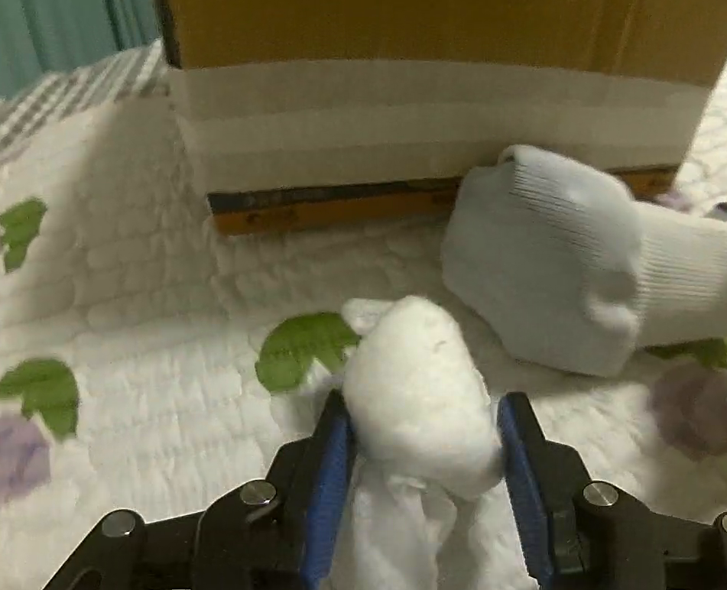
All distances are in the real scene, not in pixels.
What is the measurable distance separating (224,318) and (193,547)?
105 mm

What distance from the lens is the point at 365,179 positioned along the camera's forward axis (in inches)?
6.29

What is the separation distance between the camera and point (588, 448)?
0.426ft

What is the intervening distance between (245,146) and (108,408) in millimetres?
99

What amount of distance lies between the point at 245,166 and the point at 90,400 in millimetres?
97

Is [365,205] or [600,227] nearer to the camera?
[600,227]

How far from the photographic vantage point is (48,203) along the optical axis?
0.19m

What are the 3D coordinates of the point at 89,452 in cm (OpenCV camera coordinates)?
(-9.1, 5.1, 12.9)

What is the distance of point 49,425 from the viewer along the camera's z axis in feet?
0.44

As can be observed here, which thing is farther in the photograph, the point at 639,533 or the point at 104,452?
the point at 104,452

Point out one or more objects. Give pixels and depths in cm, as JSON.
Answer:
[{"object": "open cardboard box", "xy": [446, 2], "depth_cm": 11.3}, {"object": "fluffy white wad", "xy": [423, 405], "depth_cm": 9.9}, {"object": "blue cuff", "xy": [589, 270], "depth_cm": 13.0}]

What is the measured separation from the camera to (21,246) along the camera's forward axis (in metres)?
0.18

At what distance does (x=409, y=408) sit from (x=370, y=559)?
0.129 ft

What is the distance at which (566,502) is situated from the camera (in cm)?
7.4

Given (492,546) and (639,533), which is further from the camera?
(492,546)

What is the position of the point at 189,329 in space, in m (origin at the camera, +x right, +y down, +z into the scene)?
(-0.064, 0.012, 0.163)

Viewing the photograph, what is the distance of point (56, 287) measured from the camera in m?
0.17

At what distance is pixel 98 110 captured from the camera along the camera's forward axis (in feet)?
0.76
